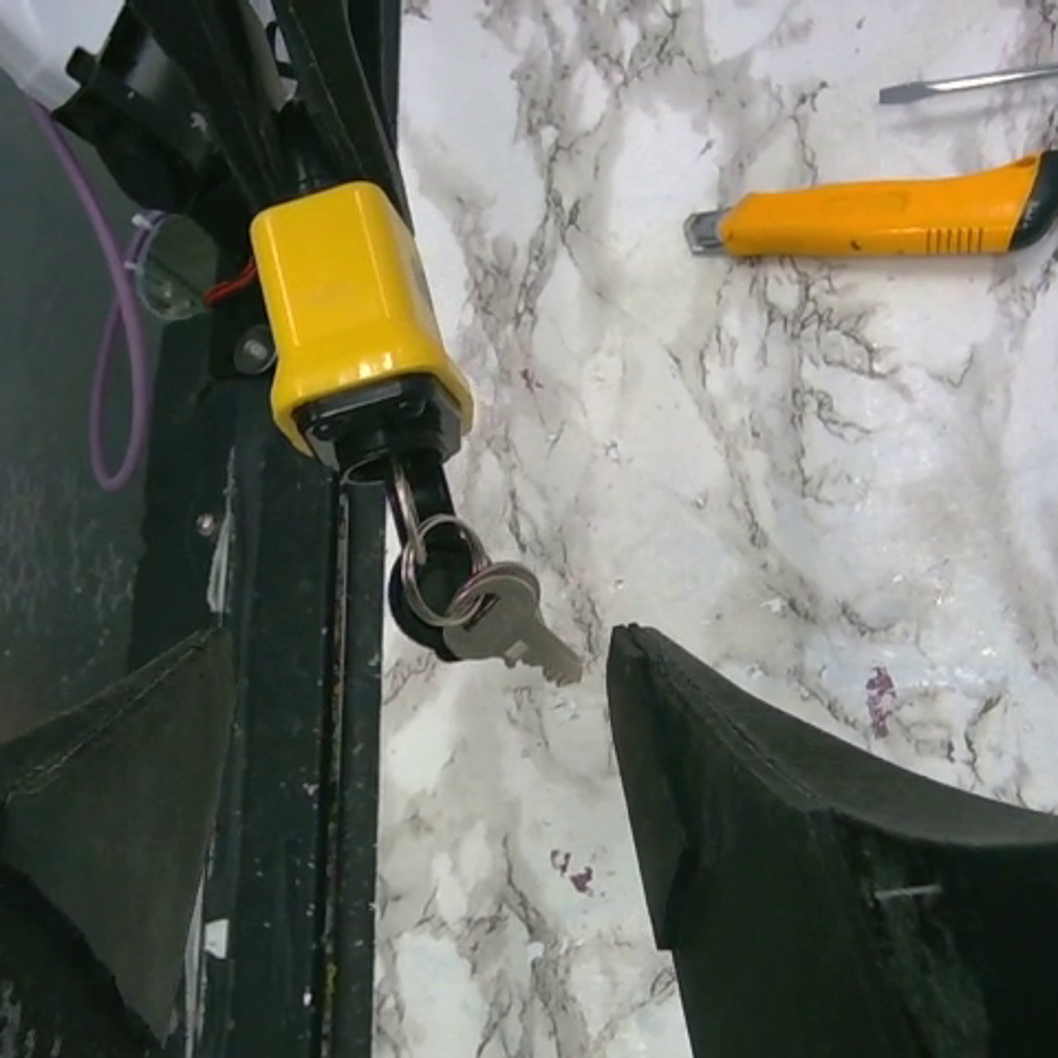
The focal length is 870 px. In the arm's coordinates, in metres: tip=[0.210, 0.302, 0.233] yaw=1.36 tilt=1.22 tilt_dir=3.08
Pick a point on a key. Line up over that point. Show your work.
Key: at (508, 629)
Where the gripper would land: (461, 663)
Error right in the picture ~ 0.008 m
Error up in the picture ~ 0.007 m
Picture right, in the arm's axes = (cos(yaw), sin(yaw)) = (cos(1.36), sin(1.36)) = (0.209, 0.978)
Picture up, in the arm's axes = (-sin(yaw), cos(yaw)) = (-0.978, 0.209)
Move = error right * picture right + error up * picture up = 0.008 * (0.209, 0.978) + 0.007 * (-0.978, 0.209) = (-0.005, 0.009) m
Goal = tip + move = (0.210, 0.302) + (-0.005, 0.009) = (0.205, 0.311) m
Length of the move = sqrt((-0.005)**2 + 0.009**2) = 0.010 m
Lined up before moving (within 0.02 m)? 0.010 < 0.02, so yes
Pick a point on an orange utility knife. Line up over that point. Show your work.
Orange utility knife: at (997, 210)
Where the gripper would land: (461, 663)
Error right in the picture ~ 0.148 m
Error up in the picture ~ 0.185 m
Picture right, in the arm's axes = (cos(yaw), sin(yaw)) = (cos(1.36), sin(1.36)) = (0.209, 0.978)
Picture up, in the arm's axes = (-sin(yaw), cos(yaw)) = (-0.978, 0.209)
Move = error right * picture right + error up * picture up = 0.148 * (0.209, 0.978) + 0.185 * (-0.978, 0.209) = (-0.150, 0.183) m
Goal = tip + move = (0.210, 0.302) + (-0.150, 0.183) = (0.060, 0.485) m
Length of the move = sqrt((-0.150)**2 + 0.183**2) = 0.237 m
Lined up before moving (within 0.02 m)? 0.237 >= 0.02, so no
